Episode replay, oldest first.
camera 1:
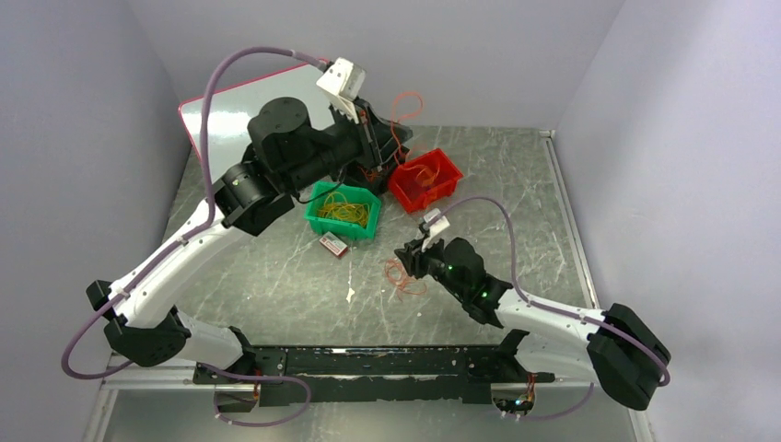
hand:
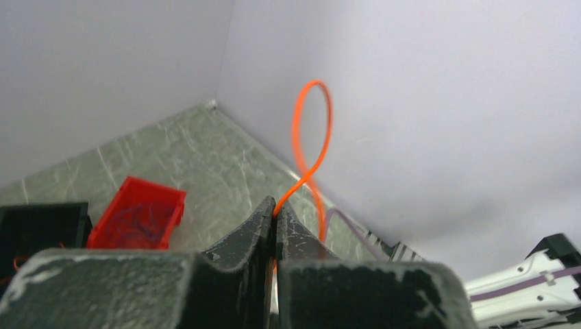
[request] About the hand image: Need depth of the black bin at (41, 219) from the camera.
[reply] approx. 51.4 cm
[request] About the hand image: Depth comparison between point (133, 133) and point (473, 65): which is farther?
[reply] point (133, 133)
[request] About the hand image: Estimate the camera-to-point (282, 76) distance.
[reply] approx. 77.2 cm
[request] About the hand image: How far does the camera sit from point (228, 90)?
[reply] approx. 91.0 cm
